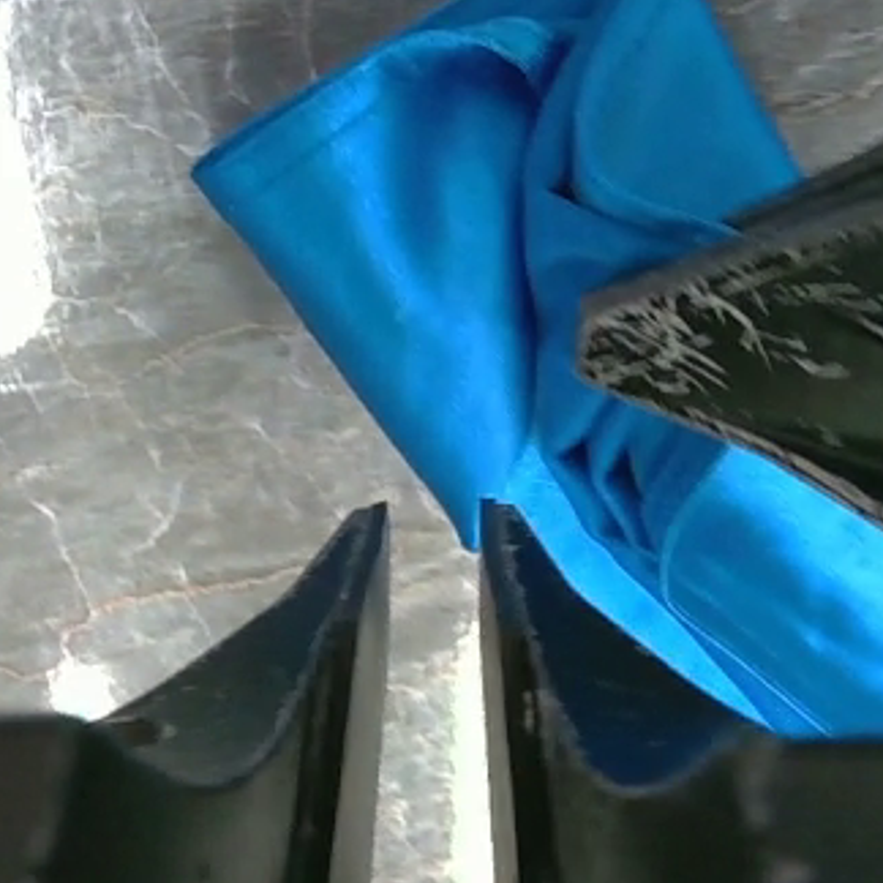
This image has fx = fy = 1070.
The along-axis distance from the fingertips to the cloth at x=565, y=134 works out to 0.039 metres.
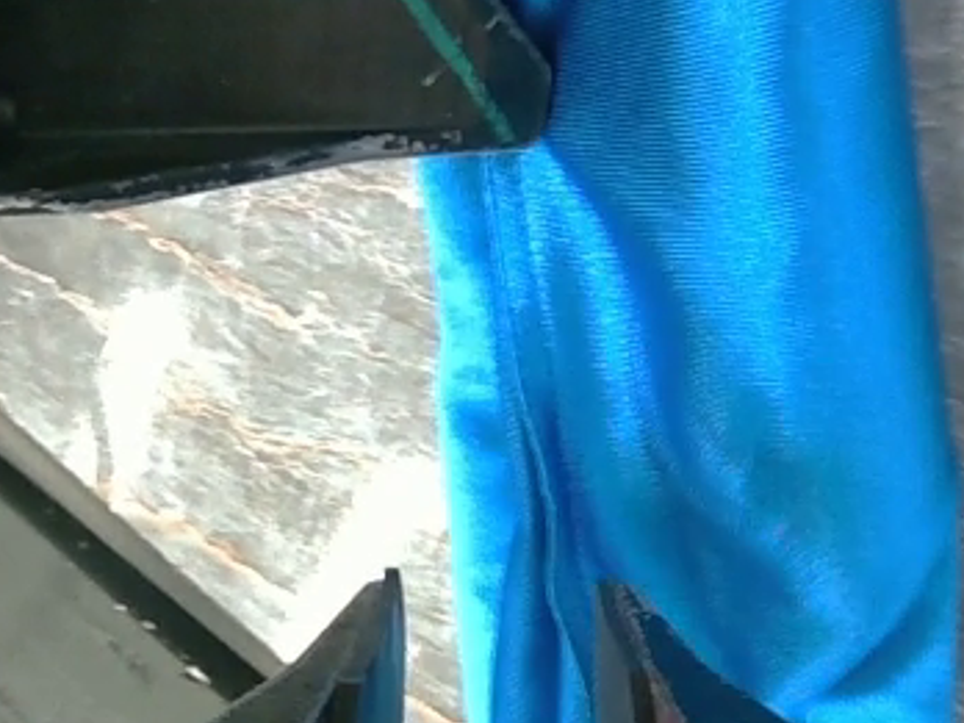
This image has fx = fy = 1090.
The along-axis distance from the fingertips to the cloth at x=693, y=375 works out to 0.034 metres.
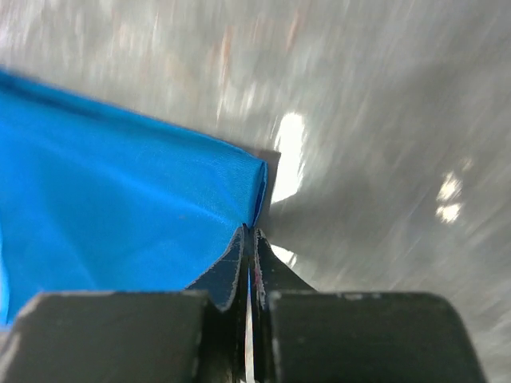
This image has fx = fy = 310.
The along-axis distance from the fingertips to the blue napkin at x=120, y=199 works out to 0.035 metres.
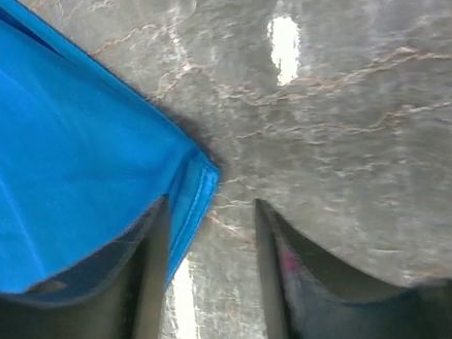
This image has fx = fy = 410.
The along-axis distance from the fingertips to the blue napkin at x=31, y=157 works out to 0.078 metres.
